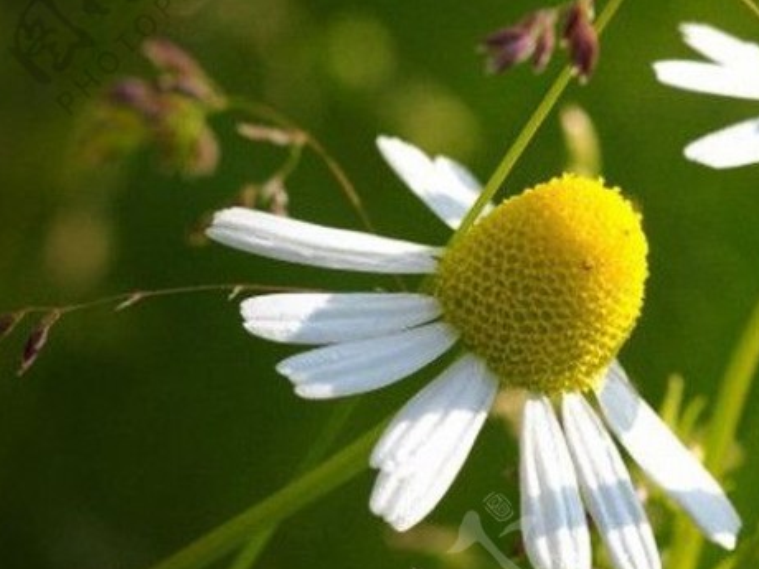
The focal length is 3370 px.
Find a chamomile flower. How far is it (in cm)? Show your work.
Pixel: (507, 358)
Edge pixels: (230, 208), (730, 545)
Size in the image = √((730 - 230)² + (545 - 208)²) = 603 px
True size ≈ 2.5 cm
Distance = focal length · true size / size in the image = 3370 · 2.5 / 603 = 14.0 cm
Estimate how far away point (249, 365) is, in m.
0.148
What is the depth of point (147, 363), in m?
0.148
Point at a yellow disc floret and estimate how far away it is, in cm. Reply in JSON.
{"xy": [546, 284], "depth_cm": 13.8}
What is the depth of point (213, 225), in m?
0.145
